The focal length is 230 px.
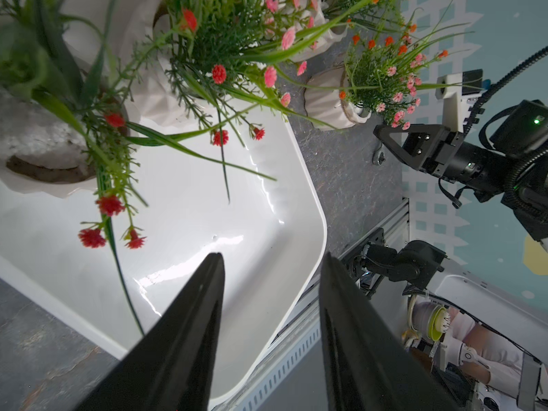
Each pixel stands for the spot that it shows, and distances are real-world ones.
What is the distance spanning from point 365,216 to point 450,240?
1.114 feet

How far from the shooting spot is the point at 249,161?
1.078 ft

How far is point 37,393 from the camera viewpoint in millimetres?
177

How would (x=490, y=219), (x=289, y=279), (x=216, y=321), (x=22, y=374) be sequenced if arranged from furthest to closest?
(x=490, y=219) → (x=289, y=279) → (x=22, y=374) → (x=216, y=321)

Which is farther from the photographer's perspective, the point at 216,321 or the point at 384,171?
the point at 384,171

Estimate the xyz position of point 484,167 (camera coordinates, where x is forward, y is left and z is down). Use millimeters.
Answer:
(359, -304, -52)

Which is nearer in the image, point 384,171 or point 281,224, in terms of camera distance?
point 281,224

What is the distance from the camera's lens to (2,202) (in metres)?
0.150

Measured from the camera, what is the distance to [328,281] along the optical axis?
3.26 inches

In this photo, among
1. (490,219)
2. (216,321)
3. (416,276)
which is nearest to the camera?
(216,321)

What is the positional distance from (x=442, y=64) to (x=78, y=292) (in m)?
0.843

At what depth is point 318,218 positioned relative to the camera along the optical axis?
0.341 m

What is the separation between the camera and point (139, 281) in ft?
0.722

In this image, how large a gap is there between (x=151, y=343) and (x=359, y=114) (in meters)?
0.384

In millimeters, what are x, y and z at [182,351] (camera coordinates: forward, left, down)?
(57, 23, 34)

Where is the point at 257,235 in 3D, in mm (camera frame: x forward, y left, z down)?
(335, 25, 41)

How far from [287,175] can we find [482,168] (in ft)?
0.941

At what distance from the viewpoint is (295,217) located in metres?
0.363

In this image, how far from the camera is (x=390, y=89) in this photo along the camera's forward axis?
327 millimetres

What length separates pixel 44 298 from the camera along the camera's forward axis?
133 millimetres

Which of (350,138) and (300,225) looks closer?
(300,225)

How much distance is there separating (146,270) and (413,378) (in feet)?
0.774

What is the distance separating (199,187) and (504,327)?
1.657ft
